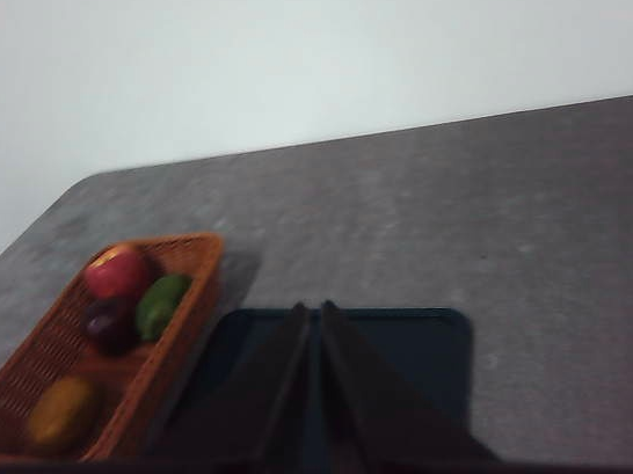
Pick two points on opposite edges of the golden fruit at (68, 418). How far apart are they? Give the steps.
Actual size ~ 5.7 cm
Opposite edges: (38, 400), (88, 431)
Size in the image = sqrt((88 - 38)**2 + (431 - 400)**2) = 59 px
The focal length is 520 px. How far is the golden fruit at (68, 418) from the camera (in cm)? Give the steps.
Distance = focal length * actual size / size in the image = 520 * 5.7 / 59 = 50.2 cm
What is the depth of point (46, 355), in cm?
57.0
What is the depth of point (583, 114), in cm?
67.8
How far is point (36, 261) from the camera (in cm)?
83.1
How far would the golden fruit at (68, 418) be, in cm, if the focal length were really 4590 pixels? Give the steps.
Distance = focal length * actual size / size in the image = 4590 * 5.7 / 59 = 443.4 cm
